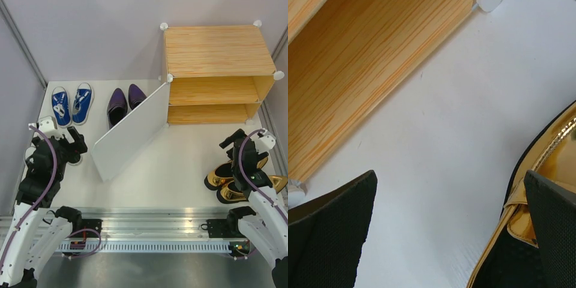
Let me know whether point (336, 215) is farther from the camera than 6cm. Yes.
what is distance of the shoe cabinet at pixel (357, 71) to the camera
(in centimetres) 39.1cm.
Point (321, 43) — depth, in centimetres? 43.5cm.
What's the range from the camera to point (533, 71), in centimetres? 28.3cm.
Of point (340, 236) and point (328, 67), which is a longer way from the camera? Point (328, 67).
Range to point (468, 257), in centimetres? 27.1cm.
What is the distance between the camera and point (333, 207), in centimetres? 10.0cm.
